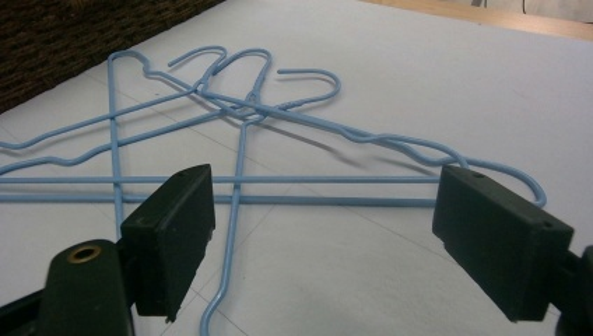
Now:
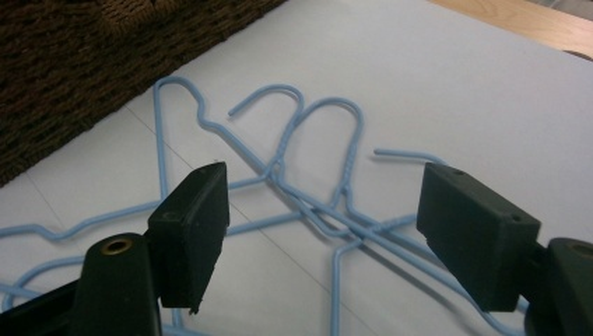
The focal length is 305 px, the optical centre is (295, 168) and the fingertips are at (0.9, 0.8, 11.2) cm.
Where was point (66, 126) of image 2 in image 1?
[30, 81]
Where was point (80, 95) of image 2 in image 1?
[43, 57]
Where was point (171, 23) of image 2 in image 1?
[121, 7]
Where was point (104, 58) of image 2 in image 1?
[65, 29]
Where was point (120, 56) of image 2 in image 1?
[79, 29]
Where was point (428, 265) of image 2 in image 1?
[317, 130]
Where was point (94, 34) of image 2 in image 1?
[56, 4]
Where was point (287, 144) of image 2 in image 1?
[212, 77]
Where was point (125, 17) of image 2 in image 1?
out of view
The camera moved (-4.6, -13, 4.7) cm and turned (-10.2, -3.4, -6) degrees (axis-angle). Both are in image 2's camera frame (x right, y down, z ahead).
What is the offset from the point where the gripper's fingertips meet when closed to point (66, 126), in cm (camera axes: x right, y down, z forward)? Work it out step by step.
Same point in image 1: (30, 81)
Lens distortion: small
Without the rotation = (30, 81) rotated by (10.2, 3.4, 6) degrees = (55, -3)
Disparity in y = -3 − 126 = -129 px
Pixels from centre = -3 − 168 = -171 px
Depth = (focal length × move down − pixels from centre × move ahead) ÷ disparity = (305 × (-13) − (-171) × 4.7) ÷ (-129) = (-3965 − (-803.7)) ÷ (-129) = -3161.3 ÷ (-129) = 24.5 cm
Right of the camera ≈ -18.6 cm
Down from the camera ≈ -3.4 cm
Offset = (right, down, depth) − fingertips = (-18.6, -3.4, 24.5) − (0.9, 0.8, 11.2) = (-19.5, -4.2, 13.3) cm
Is that point where the fingertips would close? no
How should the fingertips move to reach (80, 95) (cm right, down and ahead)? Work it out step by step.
Same point in image 1: (43, 57)
Lens distortion: small
Without the rotation = (43, 57) rotated by (10.2, 3.4, 6) degrees = (67, -29)
Disparity in y = -29 − 95 = -124 px
Pixels from centre = -29 − 168 = -197 px
Depth = (focal length × move down − pixels from centre × move ahead) ÷ disparity = (305 × (-13) − (-197) × 4.7) ÷ (-124) = (-3965 − (-925.9)) ÷ (-124) = -3039.1 ÷ (-124) = 24.5 cm
Right of the camera ≈ -17.5 cm
Down from the camera ≈ -5.9 cm
Offset = (right, down, depth) − fingertips = (-17.5, -5.9, 24.5) − (0.9, 0.8, 11.2) = (-18.4, -6.7, 13.3) cm
Is that point where the fingertips would close? no
